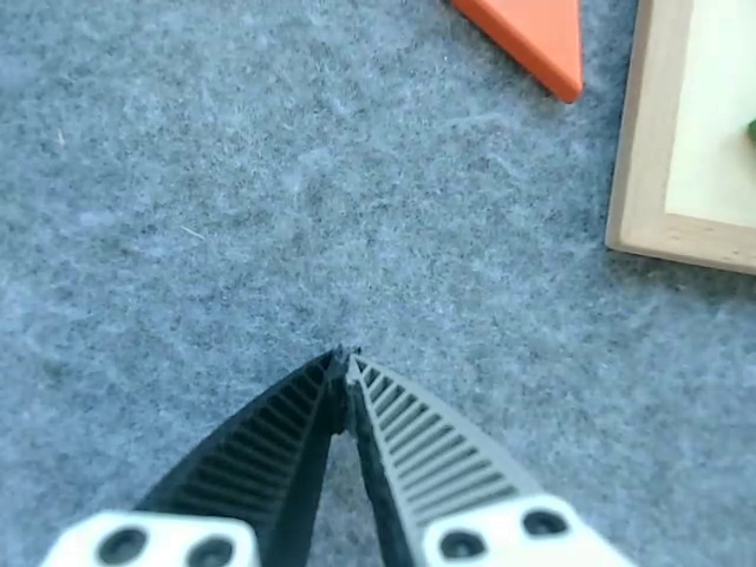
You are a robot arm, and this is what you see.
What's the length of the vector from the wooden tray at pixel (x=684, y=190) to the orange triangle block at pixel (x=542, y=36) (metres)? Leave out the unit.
0.050

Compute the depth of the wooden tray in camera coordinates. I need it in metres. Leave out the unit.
0.127

